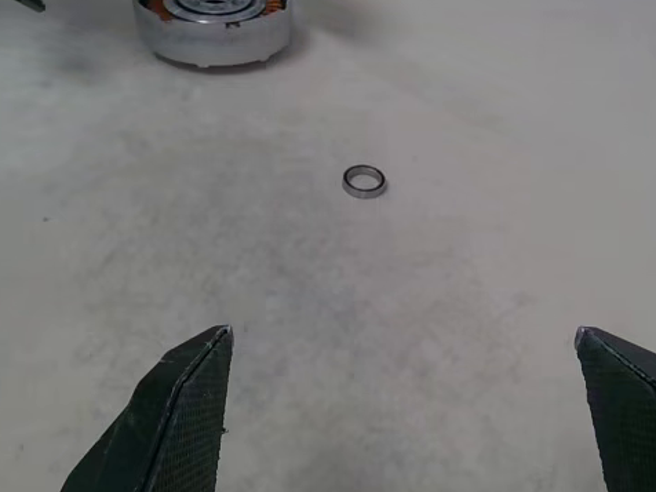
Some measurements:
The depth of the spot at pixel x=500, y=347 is 182mm.
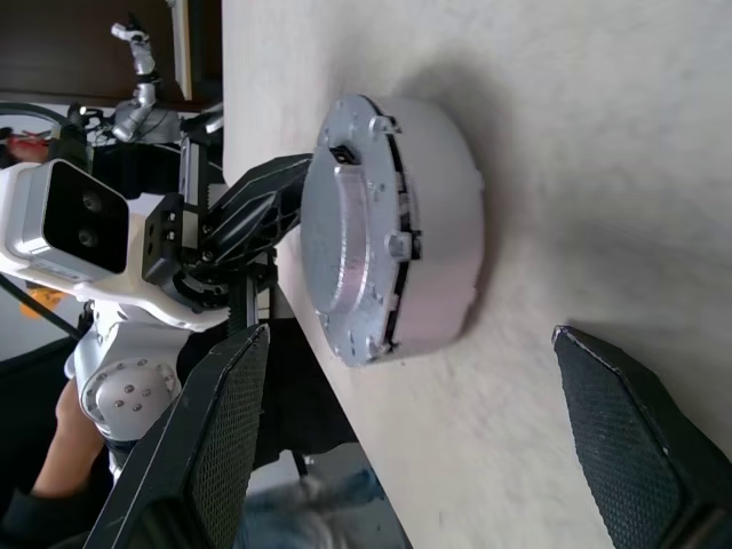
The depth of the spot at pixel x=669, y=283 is 80mm.
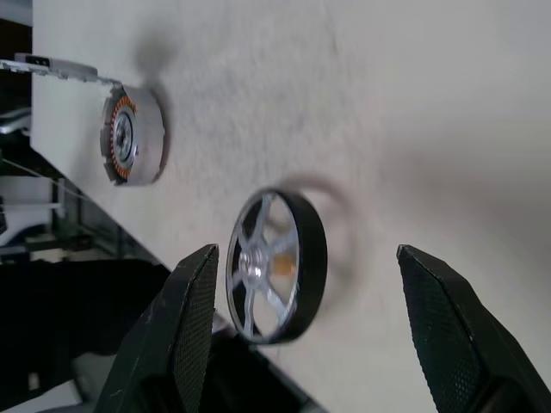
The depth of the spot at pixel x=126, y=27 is 337mm.
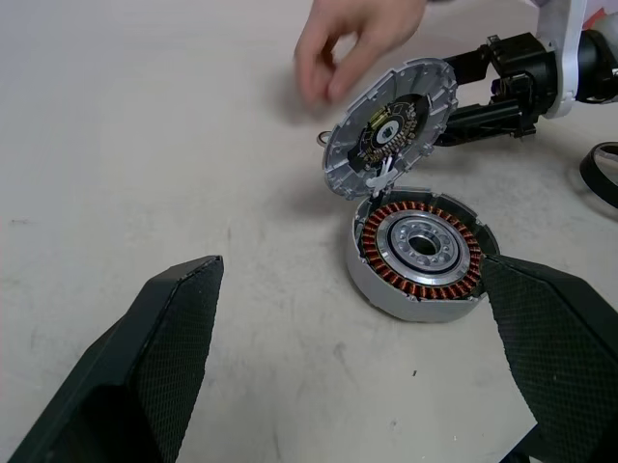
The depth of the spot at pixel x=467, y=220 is 246mm.
